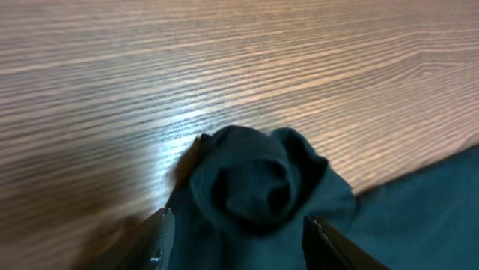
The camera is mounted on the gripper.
Lateral offset, tool tip to the small knot near 247,180? 0.2 inches to the right
